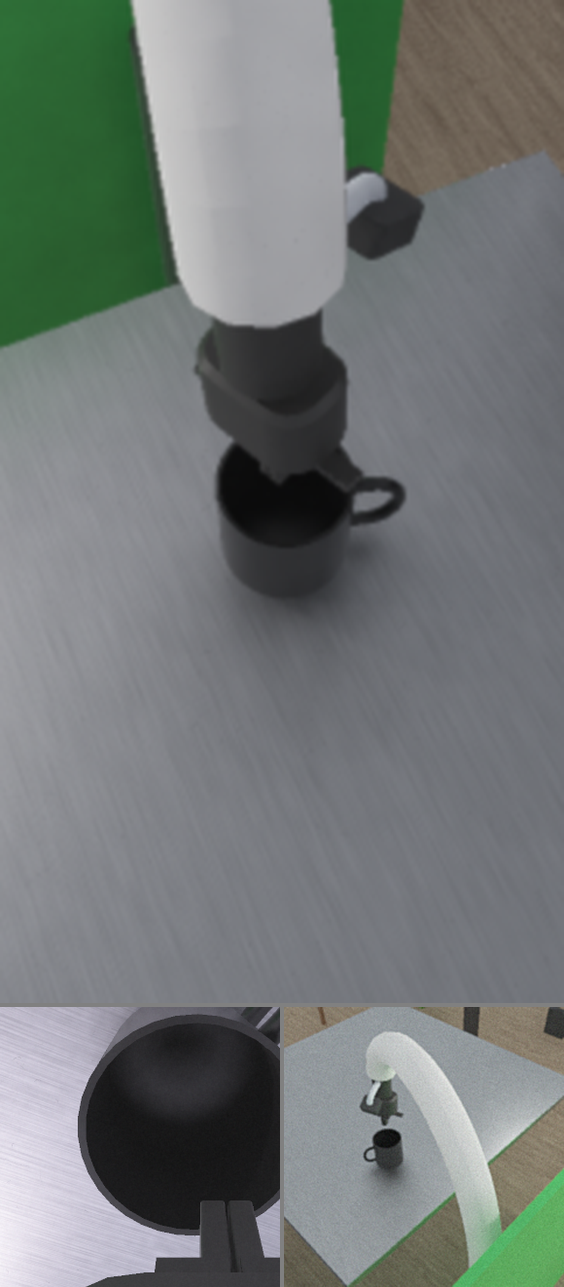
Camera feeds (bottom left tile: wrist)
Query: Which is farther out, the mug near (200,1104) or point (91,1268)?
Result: point (91,1268)
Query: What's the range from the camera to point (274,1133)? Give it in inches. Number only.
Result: 8.9
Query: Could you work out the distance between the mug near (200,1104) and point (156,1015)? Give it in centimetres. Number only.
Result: 9.1
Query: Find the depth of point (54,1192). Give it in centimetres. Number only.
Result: 30.1
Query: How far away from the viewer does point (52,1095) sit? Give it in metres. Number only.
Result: 0.278
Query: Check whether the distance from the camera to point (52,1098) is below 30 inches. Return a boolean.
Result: true
